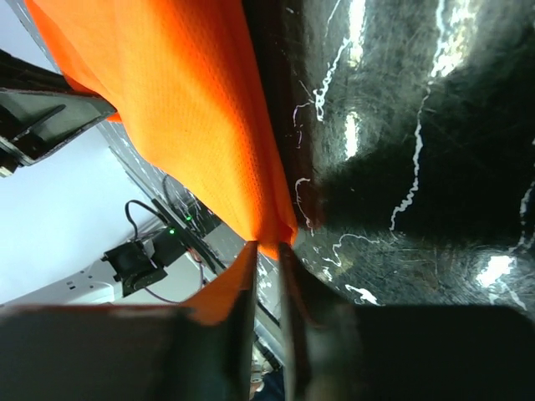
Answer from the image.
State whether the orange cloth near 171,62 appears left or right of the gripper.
left
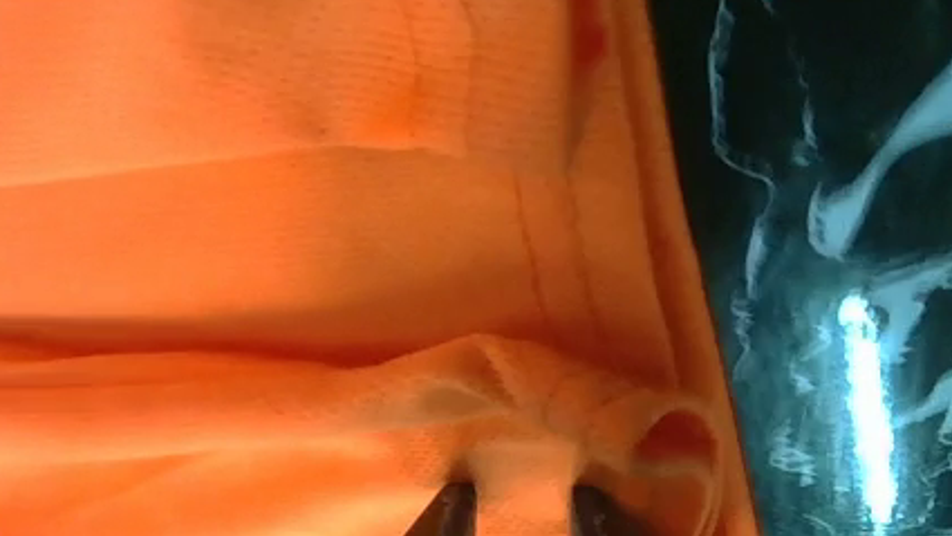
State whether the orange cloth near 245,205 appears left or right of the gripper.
left
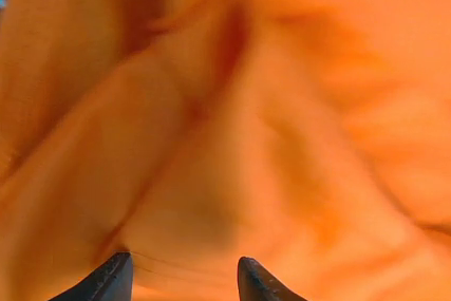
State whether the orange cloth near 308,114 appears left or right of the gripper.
right
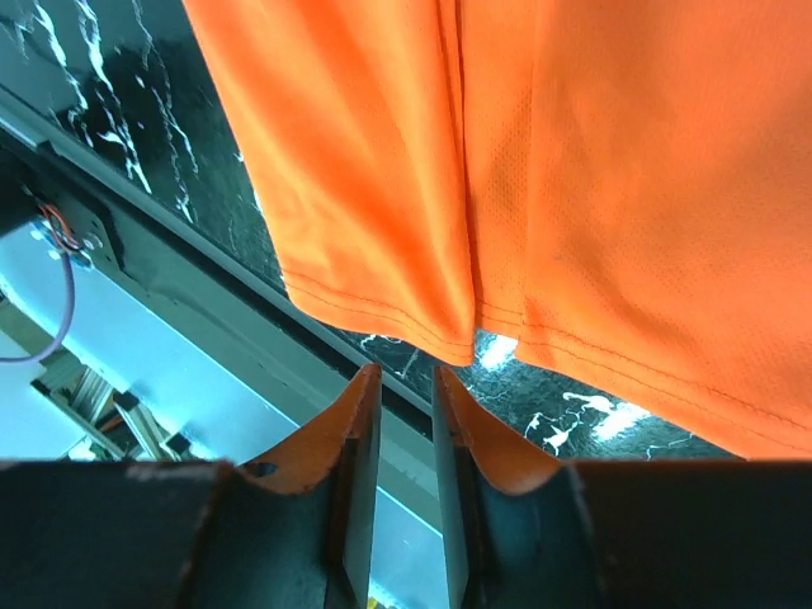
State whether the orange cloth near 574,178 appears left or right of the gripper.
right
